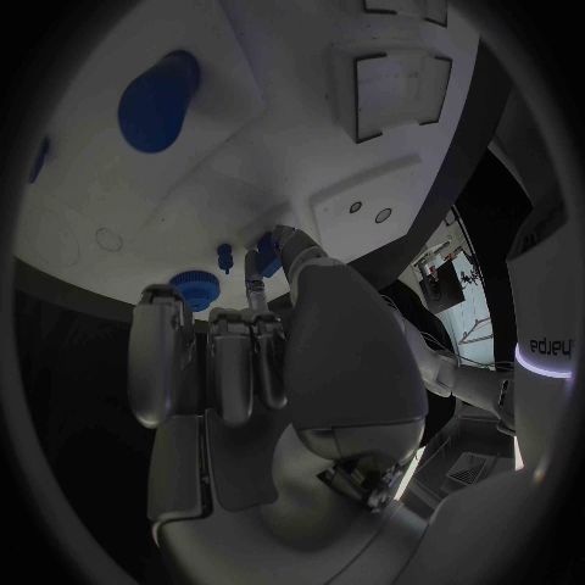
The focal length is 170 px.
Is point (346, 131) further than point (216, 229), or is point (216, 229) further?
point (216, 229)

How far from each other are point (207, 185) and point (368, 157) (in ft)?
0.391

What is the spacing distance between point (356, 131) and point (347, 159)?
0.128 ft

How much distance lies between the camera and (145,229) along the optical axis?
0.091m

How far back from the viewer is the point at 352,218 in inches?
6.17

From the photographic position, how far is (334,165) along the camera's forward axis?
0.105m

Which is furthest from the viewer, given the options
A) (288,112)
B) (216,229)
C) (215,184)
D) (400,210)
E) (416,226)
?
(416,226)

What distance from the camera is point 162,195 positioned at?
2.88 inches

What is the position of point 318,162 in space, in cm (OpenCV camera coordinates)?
(2.1, -7.3, 10.1)

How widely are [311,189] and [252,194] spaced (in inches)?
1.82

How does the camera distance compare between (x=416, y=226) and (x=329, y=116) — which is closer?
(x=329, y=116)

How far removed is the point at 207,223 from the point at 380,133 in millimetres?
130

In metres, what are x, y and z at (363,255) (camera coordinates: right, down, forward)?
(0.131, -0.051, 0.266)

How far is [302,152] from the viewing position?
0.302 feet

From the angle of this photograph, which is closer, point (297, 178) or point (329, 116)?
point (329, 116)

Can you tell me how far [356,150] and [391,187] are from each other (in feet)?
0.192

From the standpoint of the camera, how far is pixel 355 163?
10.7cm

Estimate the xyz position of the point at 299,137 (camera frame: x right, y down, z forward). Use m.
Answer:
(0.006, -0.075, 0.082)

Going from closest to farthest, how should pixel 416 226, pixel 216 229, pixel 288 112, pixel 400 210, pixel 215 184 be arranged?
pixel 288 112, pixel 215 184, pixel 216 229, pixel 400 210, pixel 416 226

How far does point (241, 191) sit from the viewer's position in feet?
0.341

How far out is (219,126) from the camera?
5.5 cm

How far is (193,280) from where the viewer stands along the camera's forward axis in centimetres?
15.3

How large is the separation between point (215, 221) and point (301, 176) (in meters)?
0.071
